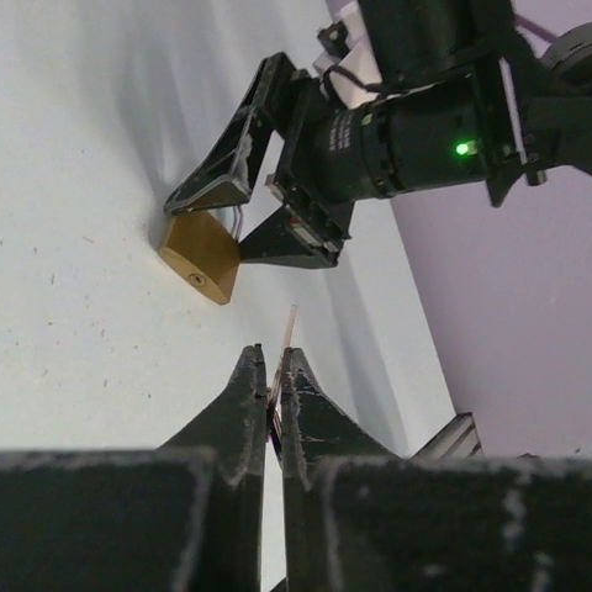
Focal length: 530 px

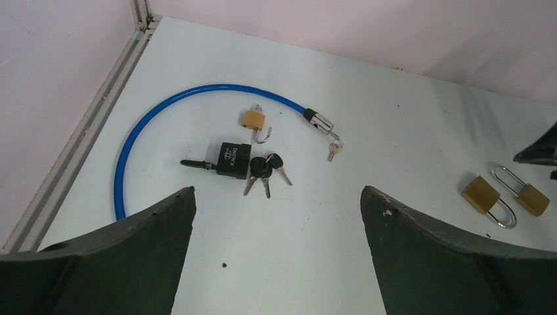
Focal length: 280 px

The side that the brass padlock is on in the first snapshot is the left.
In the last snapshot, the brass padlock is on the right.
